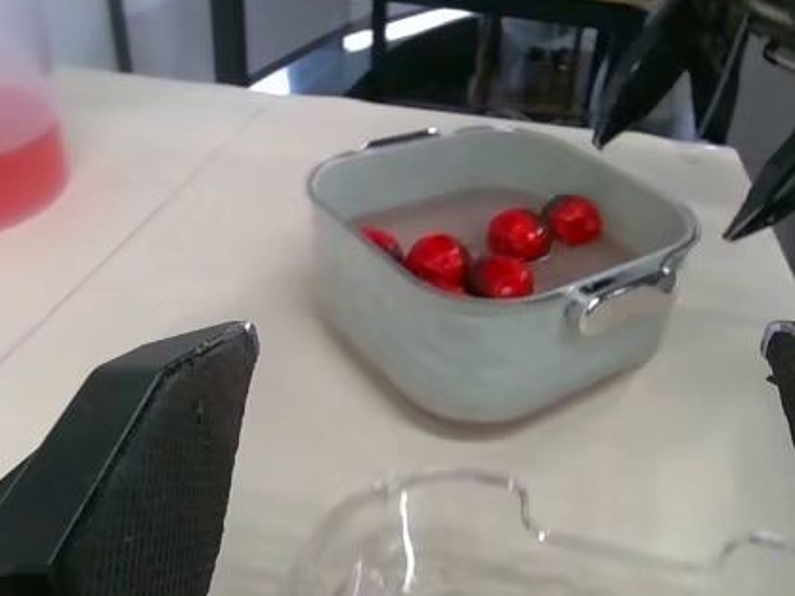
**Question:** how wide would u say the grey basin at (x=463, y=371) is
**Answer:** 166 millimetres

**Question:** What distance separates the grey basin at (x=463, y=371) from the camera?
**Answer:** 302 millimetres

